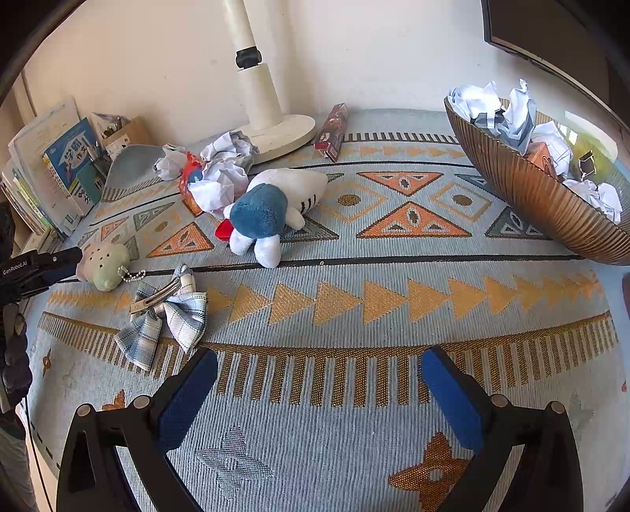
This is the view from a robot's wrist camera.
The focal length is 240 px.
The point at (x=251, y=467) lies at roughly 4 inches from the camera.
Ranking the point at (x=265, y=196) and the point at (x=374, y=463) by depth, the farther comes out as the point at (x=265, y=196).
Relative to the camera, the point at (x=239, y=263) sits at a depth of 7 inches.
